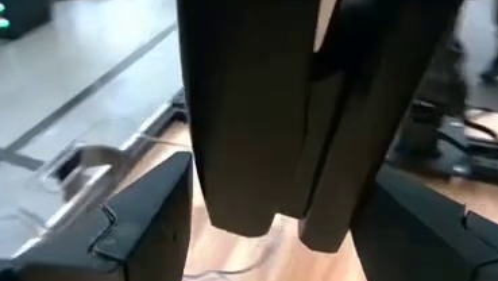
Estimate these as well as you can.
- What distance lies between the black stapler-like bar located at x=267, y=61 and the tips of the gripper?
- 52 millimeters
